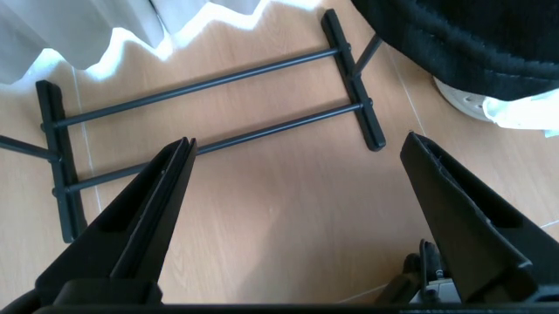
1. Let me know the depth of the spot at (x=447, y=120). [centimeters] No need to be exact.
76 cm or so.
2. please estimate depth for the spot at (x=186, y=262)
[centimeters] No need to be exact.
About 65 cm from the camera.
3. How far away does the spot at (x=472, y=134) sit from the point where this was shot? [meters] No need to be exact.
It's roughly 0.75 m from the lens.
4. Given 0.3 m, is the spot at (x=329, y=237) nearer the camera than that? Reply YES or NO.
NO.
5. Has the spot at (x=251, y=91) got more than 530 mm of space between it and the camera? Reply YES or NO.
YES.
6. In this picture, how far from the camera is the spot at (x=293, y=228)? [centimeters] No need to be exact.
The spot at (x=293, y=228) sits about 69 cm away.
